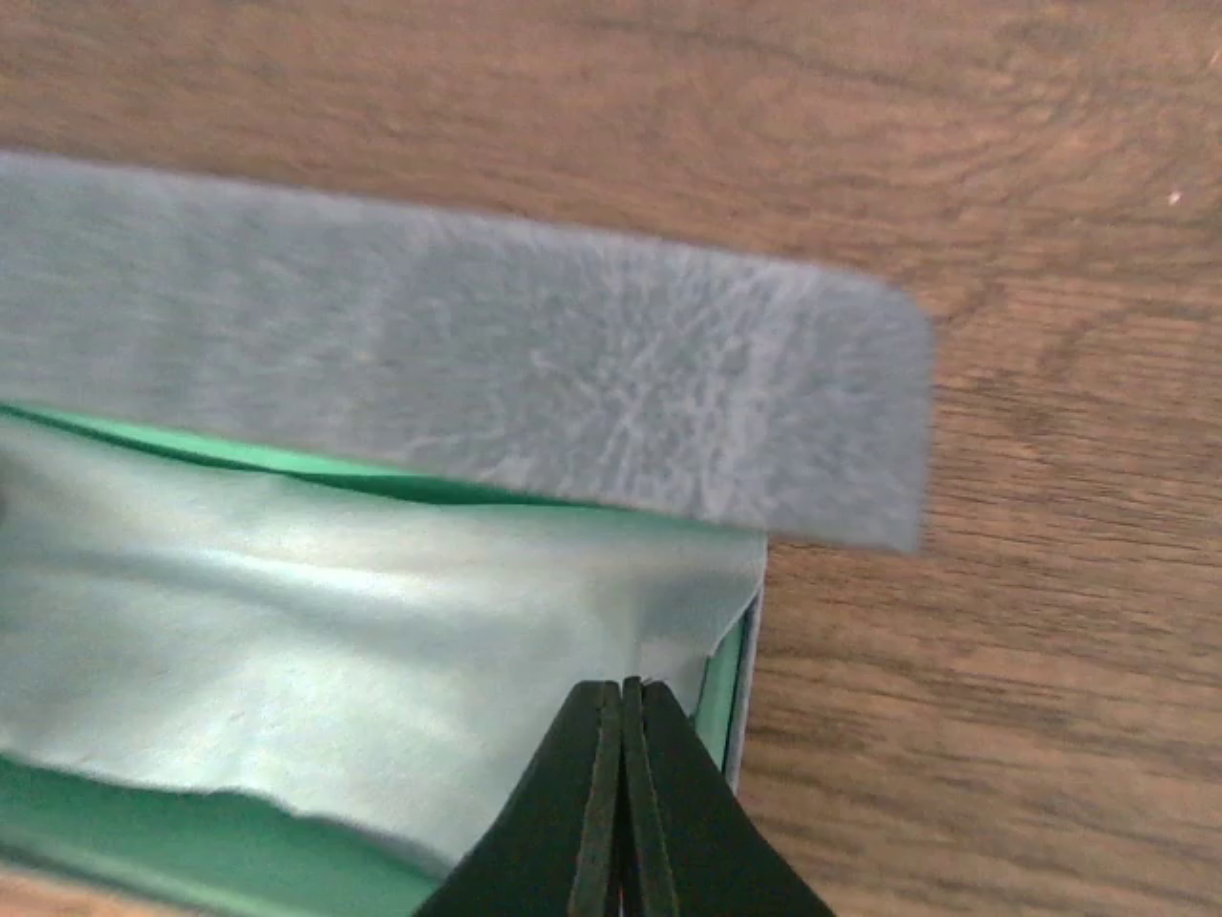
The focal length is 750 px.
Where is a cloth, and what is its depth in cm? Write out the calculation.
Location: (337, 654)
Opposite edges: (331, 817), (381, 497)
Size in the image = sqrt((381 - 331)**2 + (817 - 497)**2) = 324 px
Real size ~ 5.2 cm
Depth = focal length * real size / size in the image = 750 * 5.2 / 324 = 12.0 cm
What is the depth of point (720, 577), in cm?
11.7
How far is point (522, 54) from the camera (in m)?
0.140
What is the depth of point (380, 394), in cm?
4.4
